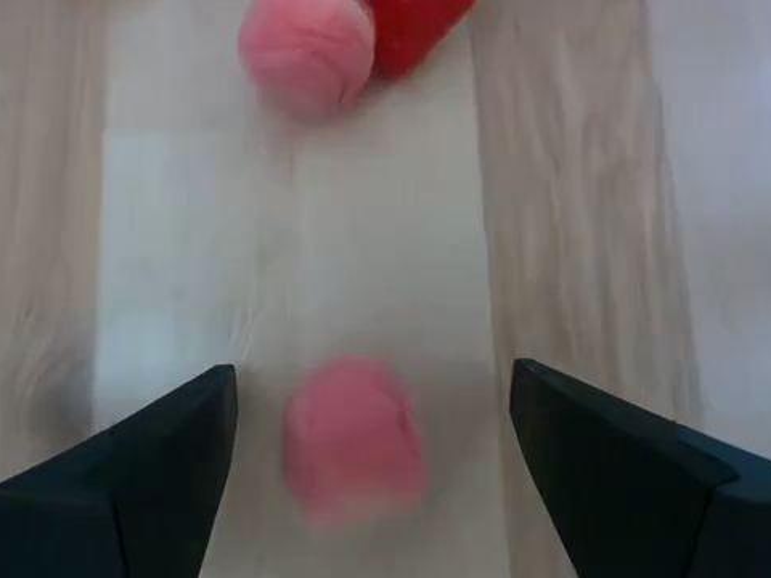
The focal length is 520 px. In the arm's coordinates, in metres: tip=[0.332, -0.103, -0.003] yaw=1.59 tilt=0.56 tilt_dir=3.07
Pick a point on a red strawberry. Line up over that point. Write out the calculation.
Red strawberry: at (416, 23)
Spot straight below the gripper: (370, 385)
Offset right in the image ≈ 0.008 m
Offset up in the image ≈ 0.075 m
Image right, in the arm's axes = (cos(yaw), sin(yaw)) = (cos(1.59), sin(1.59)) = (-0.019, 1.000)
Image up, in the arm's axes = (-sin(yaw), cos(yaw)) = (-1.000, -0.019)
Move = offset right × image right + offset up × image up = 0.008 × (-0.019, 1.000) + 0.075 × (-1.000, -0.019) = (-0.075, 0.007) m
Target = tip + move = (0.332, -0.103) + (-0.075, 0.007) = (0.257, -0.096) m
Length of the move = √((-0.075)² + 0.007²) = 0.075 m
Lined up before moving (within 0.02 m)? 0.075 ≥ 0.02, so no
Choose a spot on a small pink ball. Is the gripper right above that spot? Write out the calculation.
Small pink ball: at (305, 37)
Spot straight below the gripper: (370, 385)
Offset right in the image ≈ -0.015 m
Offset up in the image ≈ 0.066 m
Image right, in the arm's axes = (cos(yaw), sin(yaw)) = (cos(1.59), sin(1.59)) = (-0.019, 1.000)
Image up, in the arm's axes = (-sin(yaw), cos(yaw)) = (-1.000, -0.019)
Move = offset right × image right + offset up × image up = -0.015 × (-0.019, 1.000) + 0.066 × (-1.000, -0.019) = (-0.066, -0.016) m
Target = tip + move = (0.332, -0.103) + (-0.066, -0.016) = (0.266, -0.119) m
Length of the move = √((-0.066)² + (-0.016)²) = 0.068 m
Lined up (within 0.02 m)? 0.068 ≥ 0.02, so no
